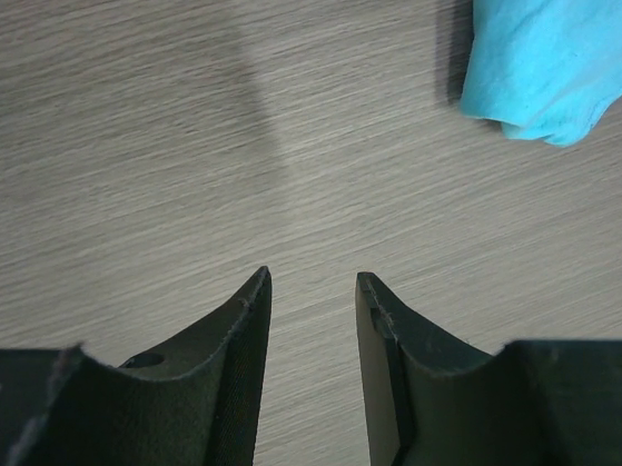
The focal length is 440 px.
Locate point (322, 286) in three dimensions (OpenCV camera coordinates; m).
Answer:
(0.007, 0.032, 0.261)

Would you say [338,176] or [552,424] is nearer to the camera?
[552,424]

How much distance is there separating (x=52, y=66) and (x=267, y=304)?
0.485 ft

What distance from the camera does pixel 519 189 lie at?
26.1 centimetres

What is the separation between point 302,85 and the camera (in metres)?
0.213

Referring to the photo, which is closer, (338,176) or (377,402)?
(377,402)

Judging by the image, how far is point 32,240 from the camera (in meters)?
0.218

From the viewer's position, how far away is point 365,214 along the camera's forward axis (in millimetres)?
247

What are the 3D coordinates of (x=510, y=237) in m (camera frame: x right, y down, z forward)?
(0.127, 0.003, 0.274)

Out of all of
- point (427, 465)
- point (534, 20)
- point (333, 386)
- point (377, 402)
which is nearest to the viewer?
point (427, 465)

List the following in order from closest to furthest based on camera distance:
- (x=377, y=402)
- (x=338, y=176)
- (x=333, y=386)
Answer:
(x=377, y=402) < (x=338, y=176) < (x=333, y=386)

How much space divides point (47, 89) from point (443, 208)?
210 mm

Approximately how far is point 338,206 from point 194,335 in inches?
6.31

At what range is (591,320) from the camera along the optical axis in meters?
0.319

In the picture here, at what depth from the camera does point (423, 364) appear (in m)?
0.069

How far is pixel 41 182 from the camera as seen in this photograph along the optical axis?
20.9 cm

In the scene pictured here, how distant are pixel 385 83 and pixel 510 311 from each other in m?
0.183

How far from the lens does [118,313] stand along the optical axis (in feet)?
0.795

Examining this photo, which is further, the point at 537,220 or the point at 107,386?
the point at 537,220

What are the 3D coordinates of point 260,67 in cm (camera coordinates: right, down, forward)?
(-2.4, -7.9, 20.6)

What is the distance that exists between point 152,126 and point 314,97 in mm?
79

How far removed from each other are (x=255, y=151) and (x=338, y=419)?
0.197 meters

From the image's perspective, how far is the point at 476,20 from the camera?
0.652 feet
